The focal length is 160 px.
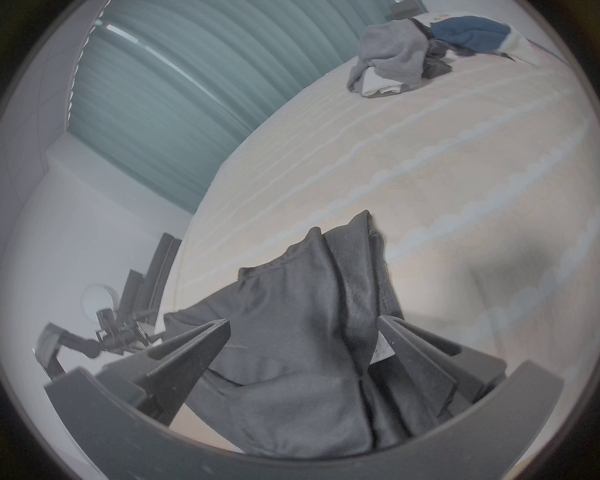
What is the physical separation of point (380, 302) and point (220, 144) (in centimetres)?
187.0

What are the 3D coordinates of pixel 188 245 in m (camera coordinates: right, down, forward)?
(-0.548, 0.025, 0.699)

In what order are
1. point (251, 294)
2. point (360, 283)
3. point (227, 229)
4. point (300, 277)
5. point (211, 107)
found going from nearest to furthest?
point (360, 283), point (300, 277), point (251, 294), point (227, 229), point (211, 107)

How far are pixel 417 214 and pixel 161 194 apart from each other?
285.0cm

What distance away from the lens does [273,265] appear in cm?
20.6

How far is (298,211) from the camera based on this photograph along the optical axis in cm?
22.7

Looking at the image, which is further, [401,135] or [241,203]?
[241,203]

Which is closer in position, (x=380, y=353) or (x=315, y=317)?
(x=380, y=353)

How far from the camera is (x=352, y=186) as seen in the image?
0.594ft

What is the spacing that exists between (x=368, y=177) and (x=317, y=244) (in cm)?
9.8

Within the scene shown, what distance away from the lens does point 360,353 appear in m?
0.097

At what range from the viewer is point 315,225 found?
0.631 ft

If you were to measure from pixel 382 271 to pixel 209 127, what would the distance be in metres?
1.846

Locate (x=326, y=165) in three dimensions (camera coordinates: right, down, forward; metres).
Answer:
(0.042, -0.115, 0.235)

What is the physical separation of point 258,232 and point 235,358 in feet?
0.639

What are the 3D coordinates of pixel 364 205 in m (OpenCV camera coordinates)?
(0.067, -0.037, 0.159)

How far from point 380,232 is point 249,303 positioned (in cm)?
18.0

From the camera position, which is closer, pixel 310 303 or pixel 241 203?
pixel 310 303

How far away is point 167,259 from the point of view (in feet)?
5.837

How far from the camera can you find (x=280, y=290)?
0.179m

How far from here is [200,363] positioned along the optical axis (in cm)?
5.6

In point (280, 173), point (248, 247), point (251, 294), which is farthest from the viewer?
point (280, 173)

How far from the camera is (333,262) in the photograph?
0.151m
